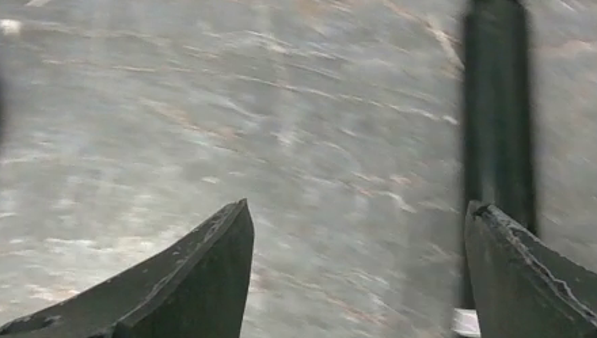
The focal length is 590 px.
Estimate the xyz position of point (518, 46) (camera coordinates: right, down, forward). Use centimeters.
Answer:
(9.4, -5.2, 24.0)

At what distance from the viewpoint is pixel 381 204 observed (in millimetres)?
266

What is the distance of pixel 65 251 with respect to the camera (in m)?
0.28

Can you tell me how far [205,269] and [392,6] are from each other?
203mm

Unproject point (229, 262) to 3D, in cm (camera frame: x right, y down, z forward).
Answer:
(-1.4, 2.0, 12.7)

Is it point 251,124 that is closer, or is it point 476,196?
point 476,196

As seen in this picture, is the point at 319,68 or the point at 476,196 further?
the point at 319,68

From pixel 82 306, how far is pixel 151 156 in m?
0.20

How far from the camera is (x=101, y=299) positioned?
0.09 meters

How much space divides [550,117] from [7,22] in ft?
0.86

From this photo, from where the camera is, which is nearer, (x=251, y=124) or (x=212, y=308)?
(x=212, y=308)

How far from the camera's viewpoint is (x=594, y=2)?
266 millimetres

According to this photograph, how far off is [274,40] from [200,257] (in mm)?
189

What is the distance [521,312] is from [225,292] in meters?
0.06

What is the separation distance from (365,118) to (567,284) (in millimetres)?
187

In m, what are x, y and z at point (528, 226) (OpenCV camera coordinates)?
(0.093, 0.023, 0.229)

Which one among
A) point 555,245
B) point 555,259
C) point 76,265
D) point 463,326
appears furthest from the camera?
point 76,265

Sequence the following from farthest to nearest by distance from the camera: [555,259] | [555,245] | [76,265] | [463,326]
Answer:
[76,265], [555,245], [463,326], [555,259]

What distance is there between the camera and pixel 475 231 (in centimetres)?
13.5

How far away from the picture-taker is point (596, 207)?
25.6 centimetres

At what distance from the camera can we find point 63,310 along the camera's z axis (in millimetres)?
87

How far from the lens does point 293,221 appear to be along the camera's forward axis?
0.27 m

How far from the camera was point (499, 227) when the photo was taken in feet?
0.39
